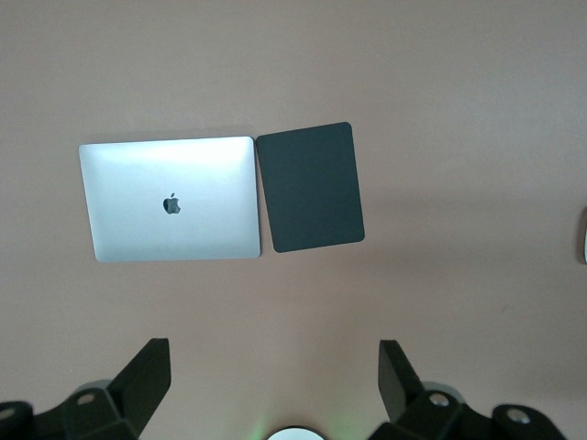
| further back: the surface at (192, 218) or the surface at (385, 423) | surface at (192, 218) |
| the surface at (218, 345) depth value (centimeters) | 68.2 |
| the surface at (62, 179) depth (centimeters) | 63.0 |
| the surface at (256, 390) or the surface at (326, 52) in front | surface at (326, 52) |
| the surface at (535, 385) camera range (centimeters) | 68.1 |
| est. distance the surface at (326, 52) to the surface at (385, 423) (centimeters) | 59.4 |
